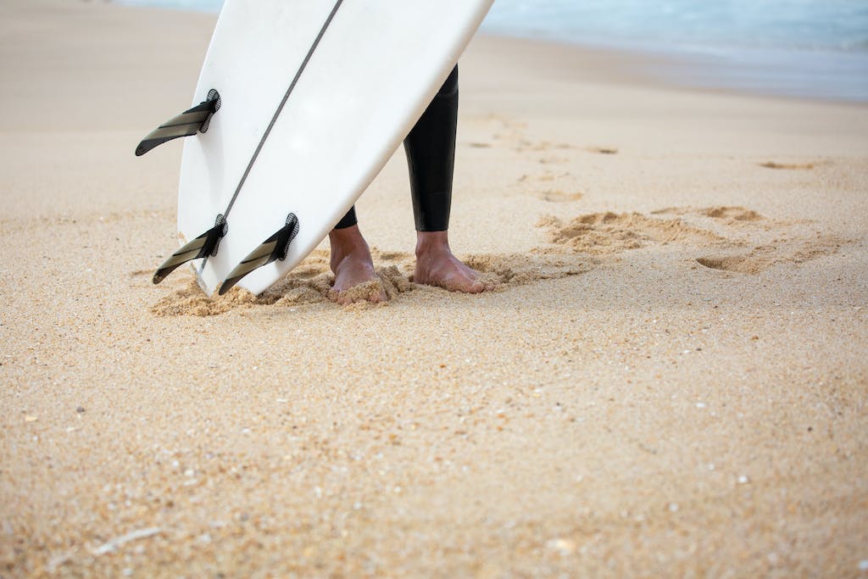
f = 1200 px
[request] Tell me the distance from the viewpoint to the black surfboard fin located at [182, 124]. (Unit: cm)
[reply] 230.2 centimetres or so.
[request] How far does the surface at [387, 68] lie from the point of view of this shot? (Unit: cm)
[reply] Roughly 210.8 centimetres.
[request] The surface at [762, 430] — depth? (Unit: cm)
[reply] 180.4 centimetres from the camera.
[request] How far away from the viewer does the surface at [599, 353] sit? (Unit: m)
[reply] The camera is 2.036 metres from the surface at [599, 353].
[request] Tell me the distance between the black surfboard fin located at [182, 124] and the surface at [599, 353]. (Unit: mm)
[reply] I'd say 916 millimetres.
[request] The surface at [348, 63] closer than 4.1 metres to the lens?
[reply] yep
